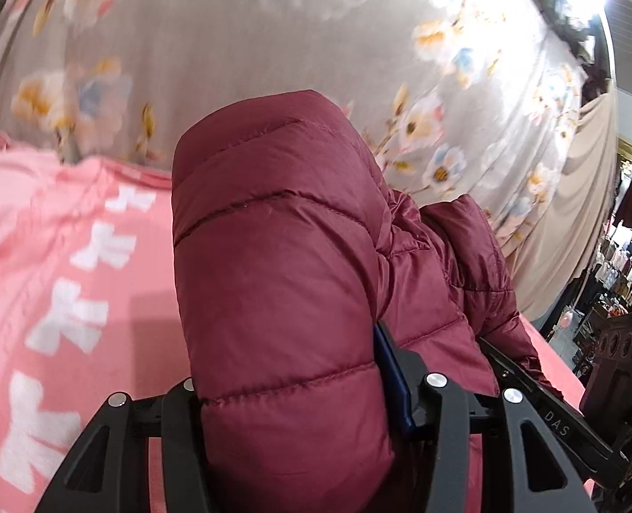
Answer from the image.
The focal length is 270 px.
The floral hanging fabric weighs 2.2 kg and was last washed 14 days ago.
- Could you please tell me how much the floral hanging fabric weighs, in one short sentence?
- The floral hanging fabric weighs 2.2 kg.
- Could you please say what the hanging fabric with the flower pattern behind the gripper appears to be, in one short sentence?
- It appears to be a floral curtain or drape.
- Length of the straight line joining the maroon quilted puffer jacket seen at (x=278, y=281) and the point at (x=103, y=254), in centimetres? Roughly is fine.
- 37 centimeters
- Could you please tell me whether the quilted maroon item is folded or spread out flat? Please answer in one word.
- Folded
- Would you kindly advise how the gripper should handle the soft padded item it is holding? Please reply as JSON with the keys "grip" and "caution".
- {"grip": "gentle but firm, around the bundled padding", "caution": "avoid snagging or tearing the smooth outer fabric"}
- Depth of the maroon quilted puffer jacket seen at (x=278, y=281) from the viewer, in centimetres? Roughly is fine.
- 8 centimeters
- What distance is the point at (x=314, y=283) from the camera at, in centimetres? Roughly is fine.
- 8 centimeters
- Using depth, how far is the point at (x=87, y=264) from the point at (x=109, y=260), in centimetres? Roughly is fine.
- 4 centimeters
